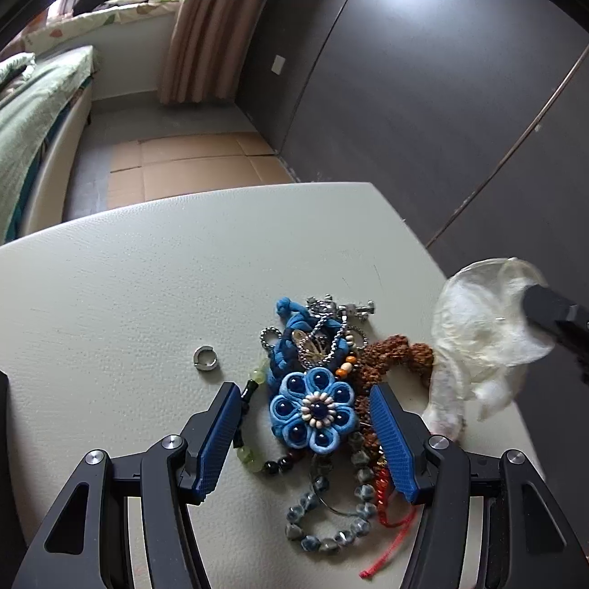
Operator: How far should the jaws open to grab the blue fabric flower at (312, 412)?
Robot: Roughly 3.6 cm
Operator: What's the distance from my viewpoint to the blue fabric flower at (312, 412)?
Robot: Roughly 11.5 cm
